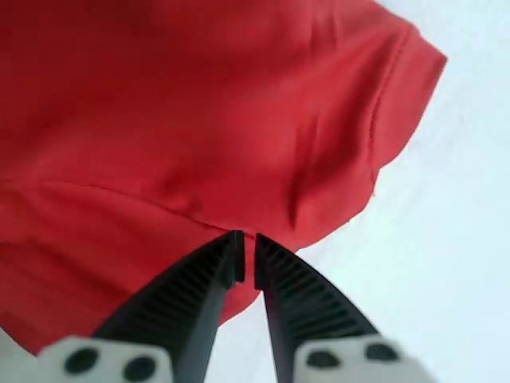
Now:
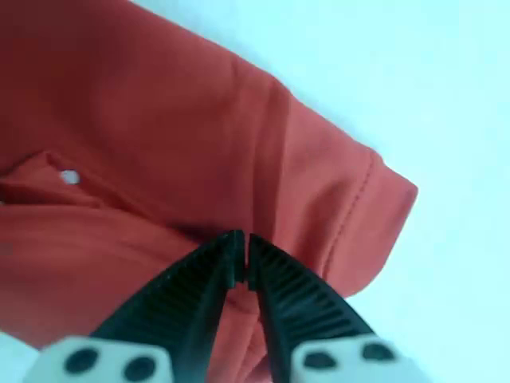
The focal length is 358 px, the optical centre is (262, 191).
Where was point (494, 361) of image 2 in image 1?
[497, 251]
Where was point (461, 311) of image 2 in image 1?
[466, 200]
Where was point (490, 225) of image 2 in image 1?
[492, 115]
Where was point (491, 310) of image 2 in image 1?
[493, 200]
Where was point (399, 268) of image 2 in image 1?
[409, 156]
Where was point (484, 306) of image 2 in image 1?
[487, 196]
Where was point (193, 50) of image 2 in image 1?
out of view
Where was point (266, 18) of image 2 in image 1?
out of view
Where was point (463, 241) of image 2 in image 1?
[467, 130]
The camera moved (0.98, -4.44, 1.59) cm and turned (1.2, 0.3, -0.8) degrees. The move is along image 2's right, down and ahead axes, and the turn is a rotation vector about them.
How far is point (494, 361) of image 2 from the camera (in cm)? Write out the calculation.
Same point in image 1: (497, 251)
Lens distortion: small
With the camera's turn undone = (497, 251) rotated by (-1.2, -0.3, 0.8) degrees = (494, 262)
Disparity in y = 262 - 361 = -99 px
Pixels from centre = 262 - 191 = 71 px
Depth = (focal length · move down - pixels from centre · move ahead) / disparity = (358 · (-4.44) - 71 · 1.59) / (-99) = (-1589.52 - 112.89) / (-99) = -1702.41 / (-99) = 17.2 cm
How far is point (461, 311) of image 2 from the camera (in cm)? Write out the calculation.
Same point in image 1: (466, 200)
Lens distortion: small
With the camera's turn undone = (466, 200) rotated by (-1.2, -0.3, 0.8) degrees = (463, 210)
Disparity in y = 210 - 311 = -101 px
Pixels from centre = 210 - 191 = 19 px
Depth = (focal length · move down - pixels from centre · move ahead) / disparity = (358 · (-4.44) - 19 · 1.59) / (-101) = (-1589.52 - 30.21) / (-101) = -1619.73 / (-101) = 16.0 cm
